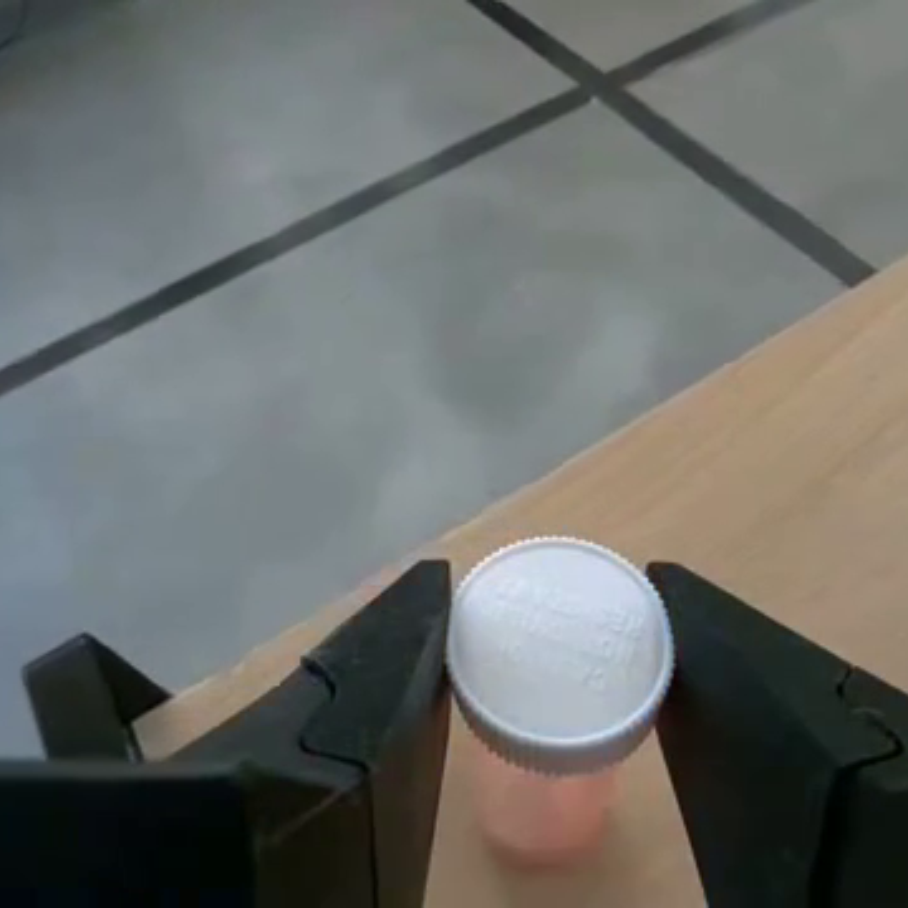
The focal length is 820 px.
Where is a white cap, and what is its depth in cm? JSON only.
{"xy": [558, 621], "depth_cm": 9.2}
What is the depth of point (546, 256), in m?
1.571
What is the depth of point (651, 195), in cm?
163.4
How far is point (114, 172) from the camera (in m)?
1.868
